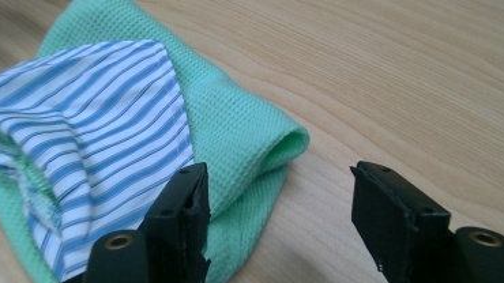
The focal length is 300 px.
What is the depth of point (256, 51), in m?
0.204
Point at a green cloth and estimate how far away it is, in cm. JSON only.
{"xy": [248, 139], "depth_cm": 13.0}
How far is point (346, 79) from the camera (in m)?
0.189
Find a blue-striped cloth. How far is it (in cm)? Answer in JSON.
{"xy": [76, 116], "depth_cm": 15.3}
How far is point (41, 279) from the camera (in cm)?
11.2
